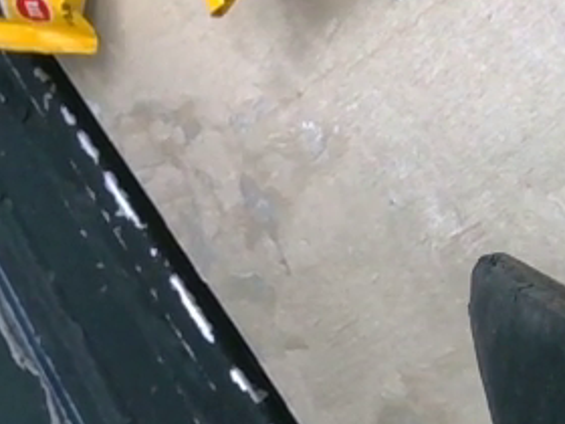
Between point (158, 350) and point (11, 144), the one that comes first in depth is point (158, 350).
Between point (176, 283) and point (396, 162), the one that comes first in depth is point (396, 162).
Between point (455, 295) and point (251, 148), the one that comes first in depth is point (455, 295).
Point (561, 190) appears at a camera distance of 19.4 centimetres.
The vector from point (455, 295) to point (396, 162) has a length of 3.5 centimetres.
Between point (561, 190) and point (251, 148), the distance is 8.6 centimetres.
